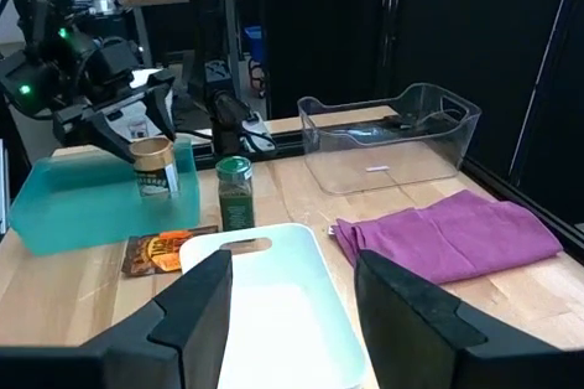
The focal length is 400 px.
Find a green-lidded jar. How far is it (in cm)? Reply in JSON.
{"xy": [234, 167], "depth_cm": 49.5}
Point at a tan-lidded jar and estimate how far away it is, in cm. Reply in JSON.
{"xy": [151, 149], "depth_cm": 55.2}
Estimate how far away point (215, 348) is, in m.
0.083
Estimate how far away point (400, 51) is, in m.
1.337
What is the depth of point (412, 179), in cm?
63.4
